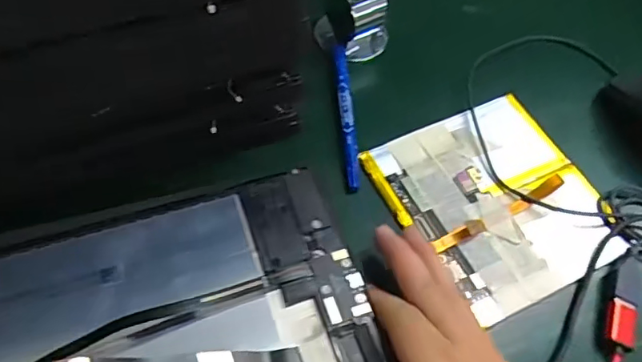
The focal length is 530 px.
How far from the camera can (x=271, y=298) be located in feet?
0.881

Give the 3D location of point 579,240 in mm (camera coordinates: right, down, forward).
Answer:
(156, 36, 320)

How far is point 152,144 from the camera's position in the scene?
372mm

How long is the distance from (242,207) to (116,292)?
0.077 meters

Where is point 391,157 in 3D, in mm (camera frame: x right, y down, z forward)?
(46, -15, 343)

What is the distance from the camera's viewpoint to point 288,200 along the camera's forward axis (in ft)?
0.967

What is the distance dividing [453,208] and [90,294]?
208mm

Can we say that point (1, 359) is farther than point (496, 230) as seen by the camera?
No

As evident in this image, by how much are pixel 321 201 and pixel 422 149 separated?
0.090m

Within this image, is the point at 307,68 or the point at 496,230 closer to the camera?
the point at 496,230

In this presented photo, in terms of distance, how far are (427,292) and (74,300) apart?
174mm

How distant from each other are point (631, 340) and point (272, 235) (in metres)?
0.203

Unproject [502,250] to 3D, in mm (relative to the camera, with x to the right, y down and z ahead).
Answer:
(107, 41, 312)

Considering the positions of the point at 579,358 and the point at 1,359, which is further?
the point at 579,358

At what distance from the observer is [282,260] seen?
0.912 ft

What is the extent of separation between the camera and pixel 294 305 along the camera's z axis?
268 mm

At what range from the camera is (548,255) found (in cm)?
31.3

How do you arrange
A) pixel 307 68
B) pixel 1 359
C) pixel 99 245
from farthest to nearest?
pixel 307 68
pixel 99 245
pixel 1 359

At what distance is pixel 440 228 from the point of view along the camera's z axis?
31.7cm

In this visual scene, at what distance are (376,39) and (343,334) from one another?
0.235 metres

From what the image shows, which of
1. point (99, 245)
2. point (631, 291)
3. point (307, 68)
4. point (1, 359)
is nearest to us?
point (1, 359)

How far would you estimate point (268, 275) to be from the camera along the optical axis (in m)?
0.273

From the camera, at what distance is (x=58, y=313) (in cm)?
25.8
